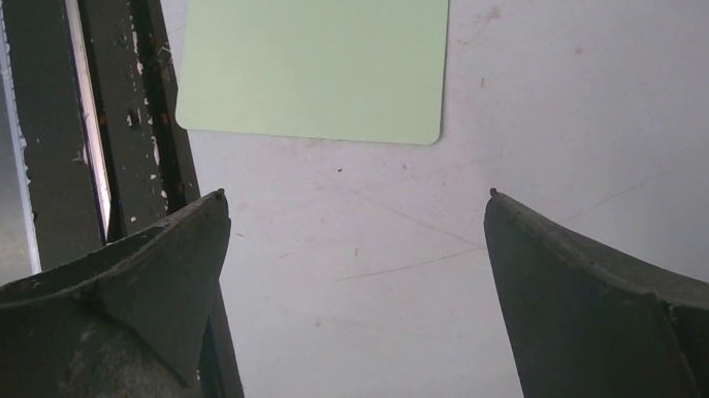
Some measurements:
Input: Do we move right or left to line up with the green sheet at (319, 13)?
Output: left
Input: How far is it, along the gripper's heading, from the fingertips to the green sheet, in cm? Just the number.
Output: 23.8
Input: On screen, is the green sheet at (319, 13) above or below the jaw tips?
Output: above
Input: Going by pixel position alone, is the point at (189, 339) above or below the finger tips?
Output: below
